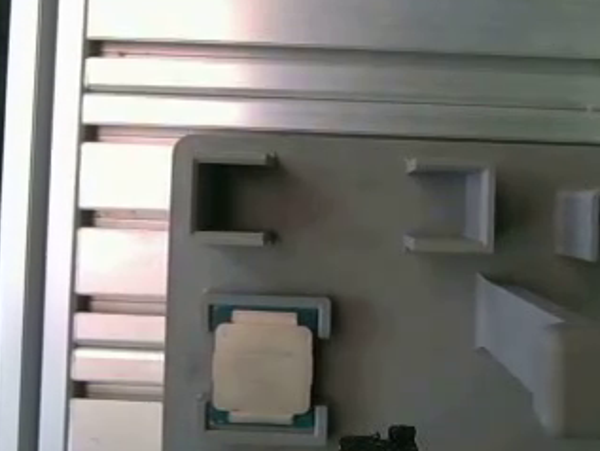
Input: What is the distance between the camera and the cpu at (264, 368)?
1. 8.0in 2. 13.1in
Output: 2
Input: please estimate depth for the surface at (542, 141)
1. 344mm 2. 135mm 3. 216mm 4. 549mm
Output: 1
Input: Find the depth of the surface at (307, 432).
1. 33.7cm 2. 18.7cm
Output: 1
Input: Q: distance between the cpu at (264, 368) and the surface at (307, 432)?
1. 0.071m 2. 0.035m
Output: 2
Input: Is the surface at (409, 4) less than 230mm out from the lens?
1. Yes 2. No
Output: 2
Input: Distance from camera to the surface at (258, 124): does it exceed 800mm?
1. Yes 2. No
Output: 2
